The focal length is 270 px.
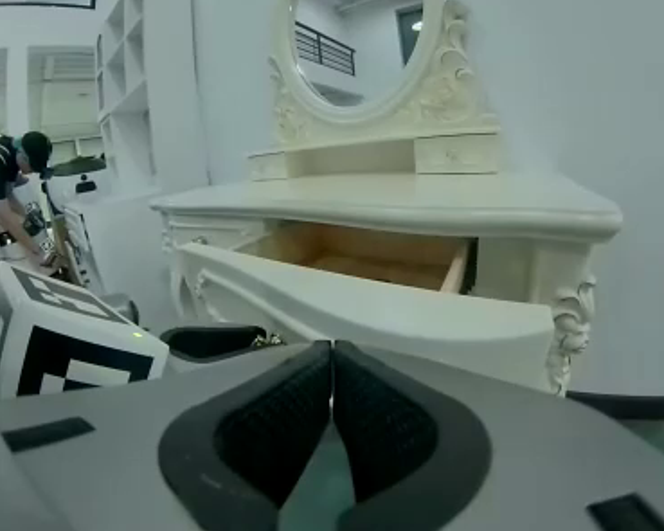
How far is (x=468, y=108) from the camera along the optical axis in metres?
0.525

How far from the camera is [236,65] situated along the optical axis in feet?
2.829

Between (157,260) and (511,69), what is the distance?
1419 millimetres

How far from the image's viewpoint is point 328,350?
108 mm

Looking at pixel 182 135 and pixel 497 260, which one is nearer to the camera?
pixel 497 260

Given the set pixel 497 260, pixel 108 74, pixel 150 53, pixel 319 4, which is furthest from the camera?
pixel 108 74

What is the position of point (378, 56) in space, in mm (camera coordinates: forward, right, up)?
(611, 135, 578)

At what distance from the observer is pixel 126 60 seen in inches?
36.46

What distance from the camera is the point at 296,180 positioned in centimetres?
70.4

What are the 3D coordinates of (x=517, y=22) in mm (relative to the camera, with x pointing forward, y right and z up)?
(391, 437, 532)

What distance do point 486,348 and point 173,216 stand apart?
0.694 m

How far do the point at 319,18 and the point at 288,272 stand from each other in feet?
2.850

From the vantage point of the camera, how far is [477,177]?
458 millimetres

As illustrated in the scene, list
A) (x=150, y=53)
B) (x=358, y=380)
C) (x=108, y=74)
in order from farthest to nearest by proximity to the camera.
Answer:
(x=108, y=74), (x=150, y=53), (x=358, y=380)

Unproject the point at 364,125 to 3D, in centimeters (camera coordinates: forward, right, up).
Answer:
(68.0, 9.2, 38.6)

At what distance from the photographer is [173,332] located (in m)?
0.201

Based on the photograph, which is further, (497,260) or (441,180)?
(441,180)

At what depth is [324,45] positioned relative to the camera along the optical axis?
0.674 m

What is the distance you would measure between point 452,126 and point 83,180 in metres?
2.527

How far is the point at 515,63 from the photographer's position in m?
0.441

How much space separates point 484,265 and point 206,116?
128.8cm

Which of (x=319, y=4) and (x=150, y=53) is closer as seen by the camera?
(x=319, y=4)

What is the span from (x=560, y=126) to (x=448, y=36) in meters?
0.339
